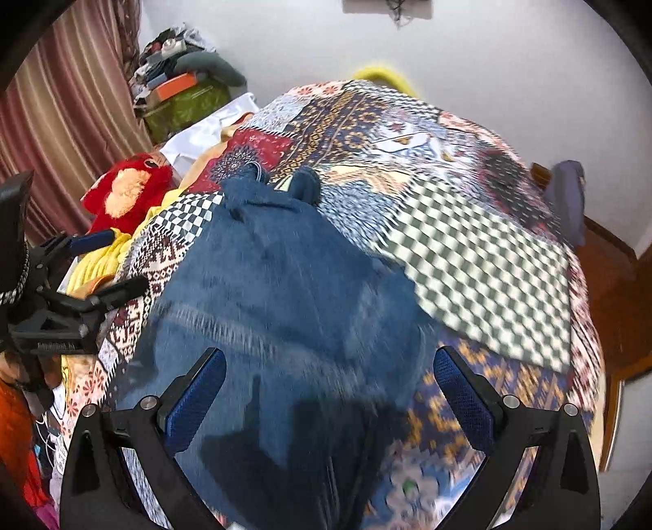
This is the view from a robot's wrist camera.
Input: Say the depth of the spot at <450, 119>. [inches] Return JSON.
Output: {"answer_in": 18.7}
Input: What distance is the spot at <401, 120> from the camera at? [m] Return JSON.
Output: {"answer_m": 0.439}
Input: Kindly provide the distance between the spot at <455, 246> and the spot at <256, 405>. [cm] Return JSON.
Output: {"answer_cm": 26.0}
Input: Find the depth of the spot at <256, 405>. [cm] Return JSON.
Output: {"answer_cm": 13.2}
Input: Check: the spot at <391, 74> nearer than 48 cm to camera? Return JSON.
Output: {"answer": false}
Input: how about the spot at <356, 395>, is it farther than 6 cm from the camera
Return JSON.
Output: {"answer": true}
